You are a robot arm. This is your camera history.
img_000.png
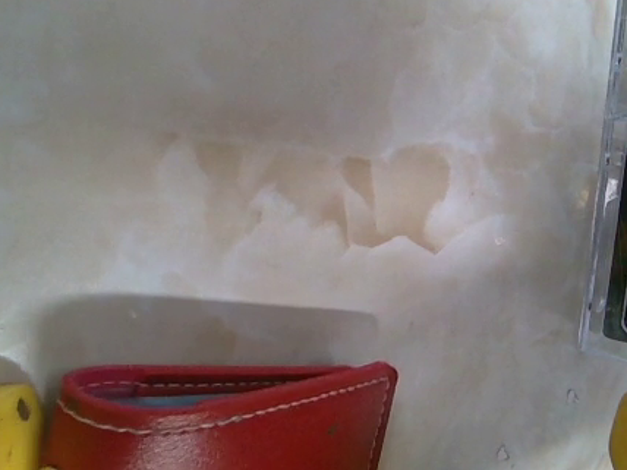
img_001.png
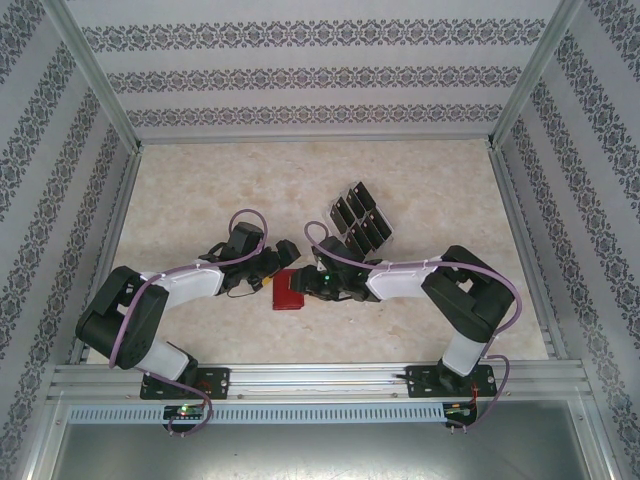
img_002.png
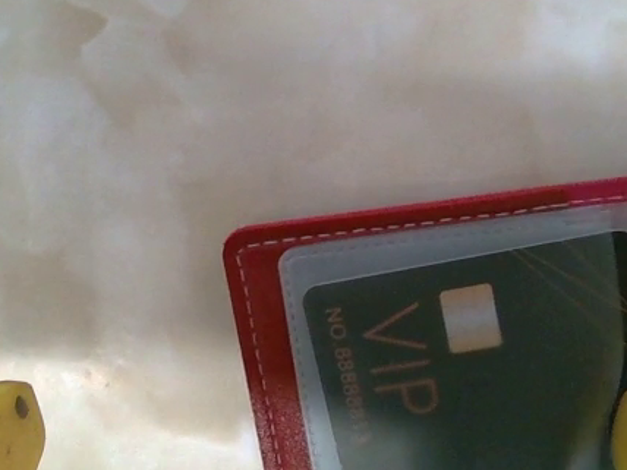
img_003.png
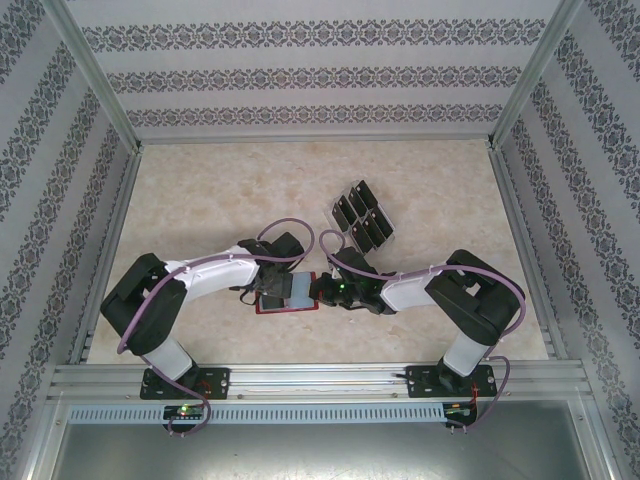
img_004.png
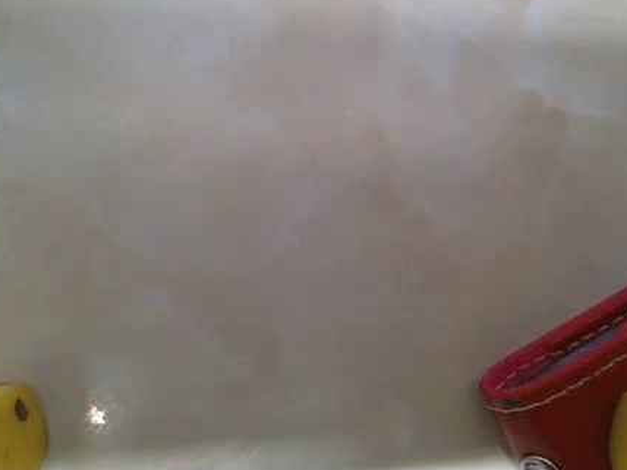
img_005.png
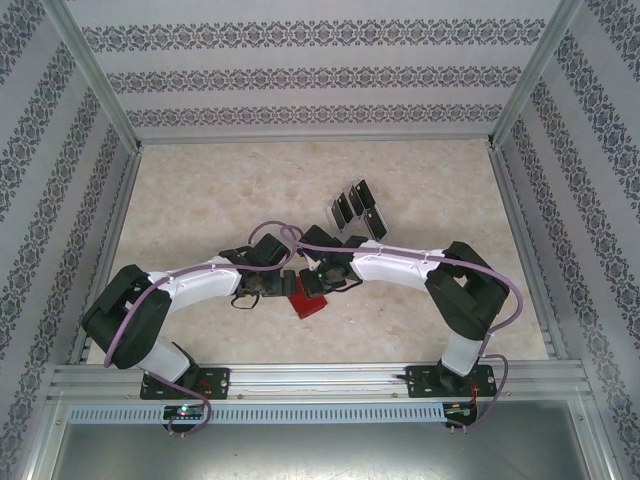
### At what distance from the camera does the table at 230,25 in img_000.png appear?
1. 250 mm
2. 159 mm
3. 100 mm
3

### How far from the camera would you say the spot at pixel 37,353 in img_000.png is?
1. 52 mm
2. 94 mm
2

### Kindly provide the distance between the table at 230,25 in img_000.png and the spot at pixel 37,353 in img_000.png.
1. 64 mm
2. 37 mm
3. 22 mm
1

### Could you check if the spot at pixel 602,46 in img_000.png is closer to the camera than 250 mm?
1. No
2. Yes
2

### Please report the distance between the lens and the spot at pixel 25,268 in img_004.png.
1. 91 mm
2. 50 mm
1

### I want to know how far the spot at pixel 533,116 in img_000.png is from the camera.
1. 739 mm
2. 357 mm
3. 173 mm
3

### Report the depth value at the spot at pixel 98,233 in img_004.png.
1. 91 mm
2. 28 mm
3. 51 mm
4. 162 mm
1

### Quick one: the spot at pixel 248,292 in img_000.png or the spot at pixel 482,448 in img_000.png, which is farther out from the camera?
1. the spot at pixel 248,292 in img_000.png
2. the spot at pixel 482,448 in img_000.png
2

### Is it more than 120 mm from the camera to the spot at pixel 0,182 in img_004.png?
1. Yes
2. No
2

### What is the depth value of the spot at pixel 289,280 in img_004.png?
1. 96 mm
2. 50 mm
1

